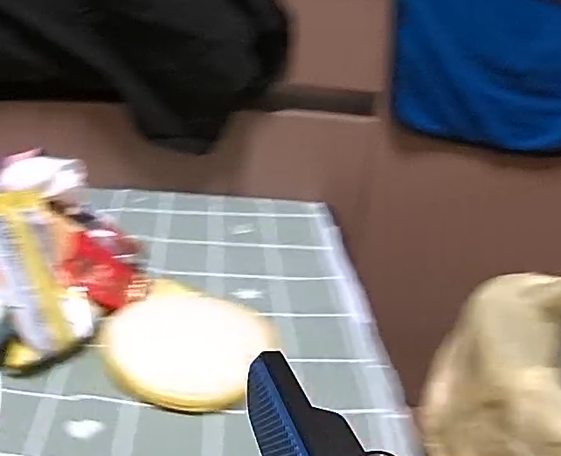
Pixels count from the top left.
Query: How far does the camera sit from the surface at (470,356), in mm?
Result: 397 mm
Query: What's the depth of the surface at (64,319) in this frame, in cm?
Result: 30.1 cm
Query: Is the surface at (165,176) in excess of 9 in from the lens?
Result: yes
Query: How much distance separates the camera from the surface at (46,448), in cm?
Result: 24.8 cm
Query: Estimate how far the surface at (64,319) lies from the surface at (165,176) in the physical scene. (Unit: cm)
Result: 27.2 cm
